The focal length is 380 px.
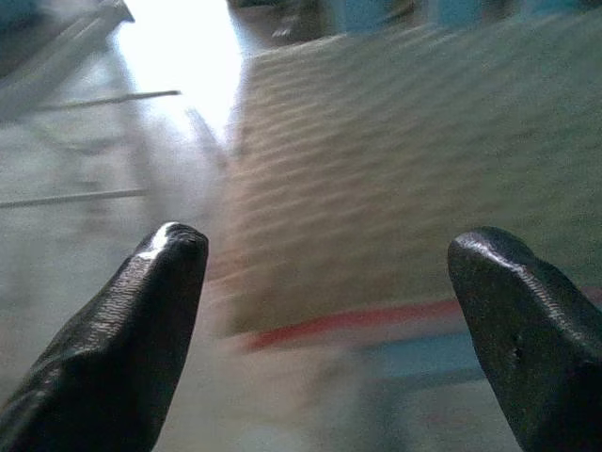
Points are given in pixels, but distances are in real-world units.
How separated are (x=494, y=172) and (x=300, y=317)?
0.456ft

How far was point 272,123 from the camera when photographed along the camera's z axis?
10.08 inches

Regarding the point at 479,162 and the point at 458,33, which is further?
the point at 458,33

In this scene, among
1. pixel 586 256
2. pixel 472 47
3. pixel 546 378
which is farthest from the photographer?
pixel 472 47

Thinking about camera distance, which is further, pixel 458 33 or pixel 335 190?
pixel 458 33

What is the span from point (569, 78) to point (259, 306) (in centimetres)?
25.2

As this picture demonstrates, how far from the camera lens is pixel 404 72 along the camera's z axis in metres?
0.27

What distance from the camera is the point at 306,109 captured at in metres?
0.26

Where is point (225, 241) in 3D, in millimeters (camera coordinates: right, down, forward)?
(-46, 9, 222)

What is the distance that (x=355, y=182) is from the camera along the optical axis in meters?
0.22

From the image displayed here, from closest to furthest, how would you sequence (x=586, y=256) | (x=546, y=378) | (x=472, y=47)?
(x=546, y=378)
(x=586, y=256)
(x=472, y=47)

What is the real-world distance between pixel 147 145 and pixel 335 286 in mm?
854

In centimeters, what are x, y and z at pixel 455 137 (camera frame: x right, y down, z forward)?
(9.2, -5.4, 23.2)

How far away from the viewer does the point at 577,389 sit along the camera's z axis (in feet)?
0.19

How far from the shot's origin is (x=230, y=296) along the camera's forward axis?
21.8 centimetres

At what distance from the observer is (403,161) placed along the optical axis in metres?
0.23

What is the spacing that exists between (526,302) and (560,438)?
2.2 centimetres

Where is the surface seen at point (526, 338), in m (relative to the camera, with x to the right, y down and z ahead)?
(0.040, 0.020, 0.069)

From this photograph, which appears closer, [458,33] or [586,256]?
[586,256]

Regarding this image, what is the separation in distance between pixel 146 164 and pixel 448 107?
0.80m

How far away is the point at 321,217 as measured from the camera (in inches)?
8.47

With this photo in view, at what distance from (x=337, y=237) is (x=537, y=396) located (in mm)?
150

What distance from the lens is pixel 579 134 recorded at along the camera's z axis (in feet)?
0.74
